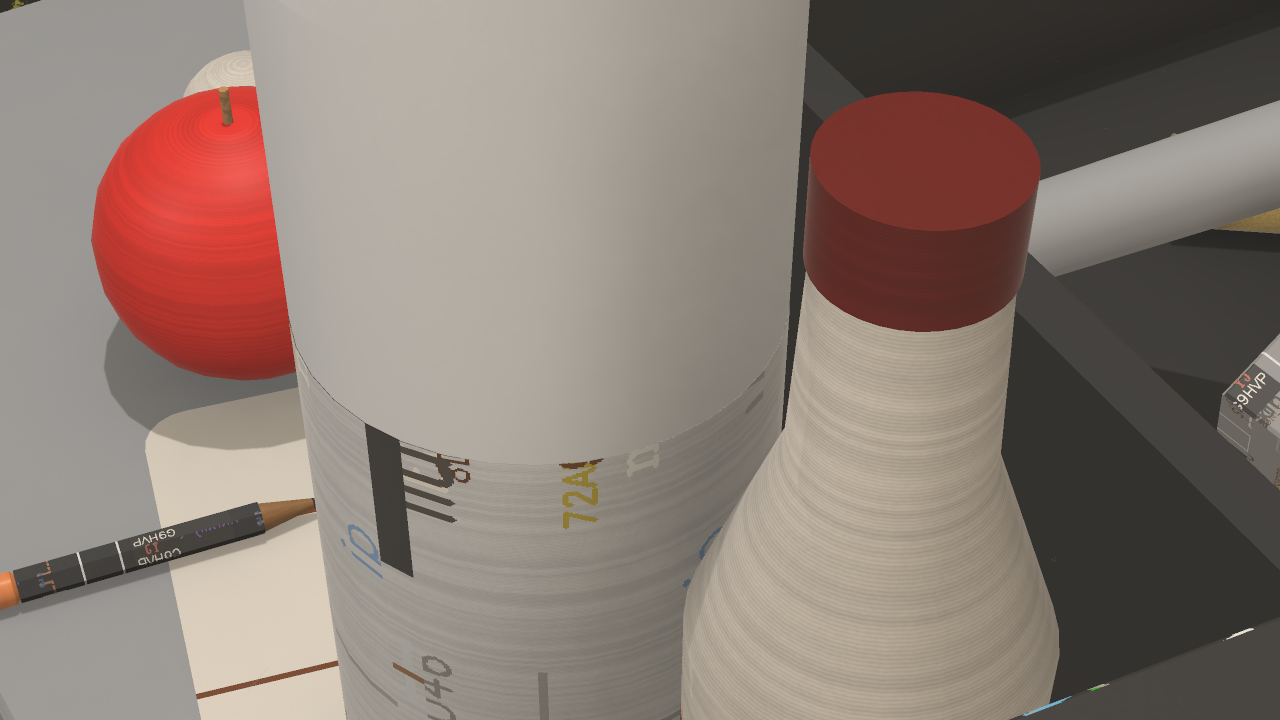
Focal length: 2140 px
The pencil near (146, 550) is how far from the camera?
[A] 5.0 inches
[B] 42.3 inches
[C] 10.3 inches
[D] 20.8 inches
[D] 20.8 inches
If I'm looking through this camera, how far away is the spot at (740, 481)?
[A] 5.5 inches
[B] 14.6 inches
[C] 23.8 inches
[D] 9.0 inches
[B] 14.6 inches
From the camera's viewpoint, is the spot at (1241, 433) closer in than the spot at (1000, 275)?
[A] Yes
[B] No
[B] No
